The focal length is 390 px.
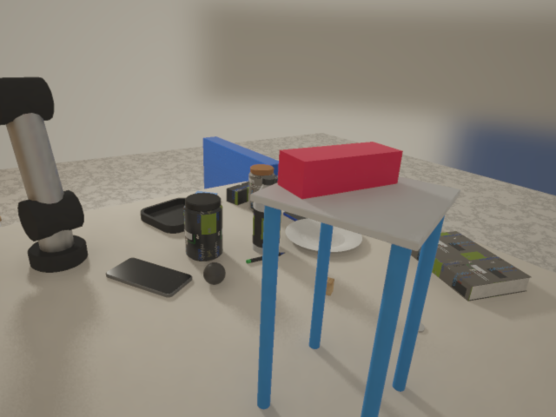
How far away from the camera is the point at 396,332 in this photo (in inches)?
25.44

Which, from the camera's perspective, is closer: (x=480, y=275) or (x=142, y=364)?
(x=142, y=364)

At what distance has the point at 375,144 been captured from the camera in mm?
451

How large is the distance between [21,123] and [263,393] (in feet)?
2.039

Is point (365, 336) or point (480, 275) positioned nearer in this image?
point (365, 336)

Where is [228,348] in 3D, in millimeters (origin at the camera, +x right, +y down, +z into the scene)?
(-75, 214, 592)

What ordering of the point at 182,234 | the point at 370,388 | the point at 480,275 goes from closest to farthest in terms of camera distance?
1. the point at 370,388
2. the point at 480,275
3. the point at 182,234

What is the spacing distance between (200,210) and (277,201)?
436mm

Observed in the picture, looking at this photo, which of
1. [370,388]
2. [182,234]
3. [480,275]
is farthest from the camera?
[182,234]

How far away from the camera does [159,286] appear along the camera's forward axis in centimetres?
72.1

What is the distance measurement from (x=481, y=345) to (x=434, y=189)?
34.9 cm

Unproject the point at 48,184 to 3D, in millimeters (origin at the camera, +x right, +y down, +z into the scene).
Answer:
(-433, -45, 731)

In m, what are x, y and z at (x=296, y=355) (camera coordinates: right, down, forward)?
(0.028, 0.222, 0.585)

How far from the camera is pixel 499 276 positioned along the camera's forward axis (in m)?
0.763

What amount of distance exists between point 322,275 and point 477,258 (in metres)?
0.457

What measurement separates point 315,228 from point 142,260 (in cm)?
42.9

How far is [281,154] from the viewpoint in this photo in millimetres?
401

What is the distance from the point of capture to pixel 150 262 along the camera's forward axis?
797 millimetres

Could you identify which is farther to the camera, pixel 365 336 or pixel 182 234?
pixel 182 234

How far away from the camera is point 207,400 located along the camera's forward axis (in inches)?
19.86

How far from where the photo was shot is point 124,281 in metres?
0.734

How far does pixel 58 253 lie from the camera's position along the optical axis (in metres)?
0.762

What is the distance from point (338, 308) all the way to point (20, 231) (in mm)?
758
